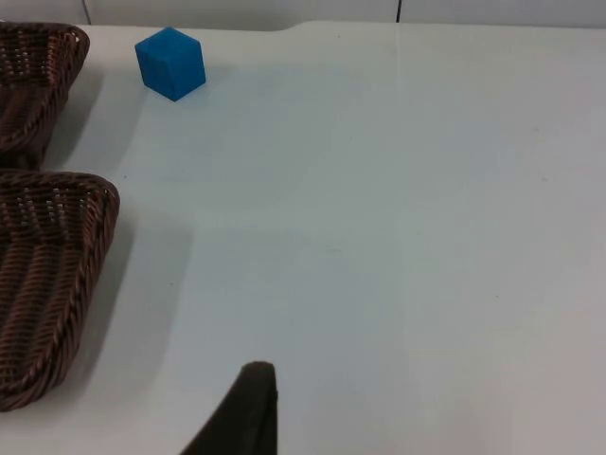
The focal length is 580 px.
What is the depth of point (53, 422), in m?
0.398
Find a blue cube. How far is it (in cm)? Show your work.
Pixel: (169, 63)
Opposite edges: (143, 79), (201, 47)
Apparent span = √((201 - 143)² + (79 - 47)²) = 66 px
Physical span ≈ 7.3 cm
Distance = focal length · physical span / apparent span = 580 · 7.3 / 66 = 64.2 cm
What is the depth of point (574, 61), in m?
0.677
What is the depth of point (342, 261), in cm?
48.7
